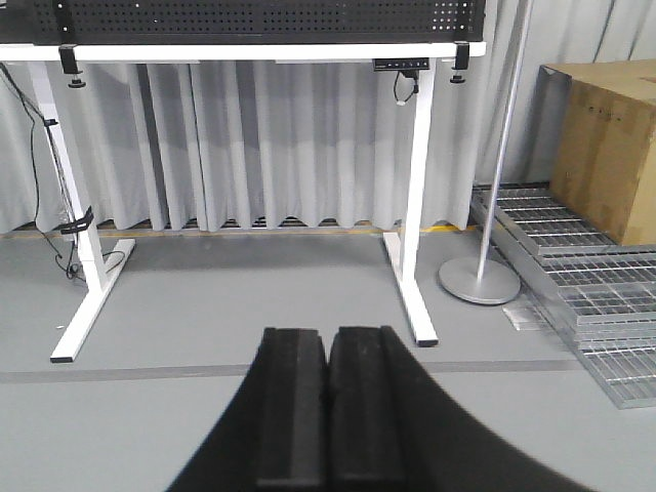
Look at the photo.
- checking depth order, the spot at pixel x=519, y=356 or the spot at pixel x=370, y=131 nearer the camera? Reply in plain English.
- The spot at pixel x=519, y=356, it seems.
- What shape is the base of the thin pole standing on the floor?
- The base of the pole is a flat, round disc.
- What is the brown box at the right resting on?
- A grey metal wire rack
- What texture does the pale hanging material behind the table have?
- Vertical folds or pleats
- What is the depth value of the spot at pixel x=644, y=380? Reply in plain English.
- Roughly 1.38 m.
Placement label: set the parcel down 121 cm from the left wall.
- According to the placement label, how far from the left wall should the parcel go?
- 121 cm
